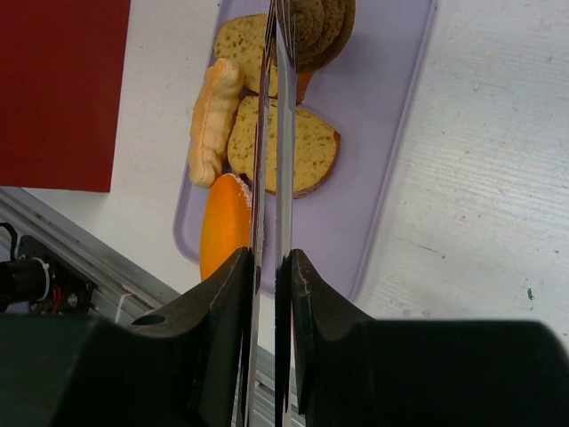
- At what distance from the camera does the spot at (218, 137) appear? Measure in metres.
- ~0.337 metres
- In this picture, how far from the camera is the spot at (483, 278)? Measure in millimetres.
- ~261 millimetres
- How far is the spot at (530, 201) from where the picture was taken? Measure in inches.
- ~9.7 inches
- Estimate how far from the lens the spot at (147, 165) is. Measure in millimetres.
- ~440 millimetres
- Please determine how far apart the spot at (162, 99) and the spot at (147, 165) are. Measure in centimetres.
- ~8.4 centimetres
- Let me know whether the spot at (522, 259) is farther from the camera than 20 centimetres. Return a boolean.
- true
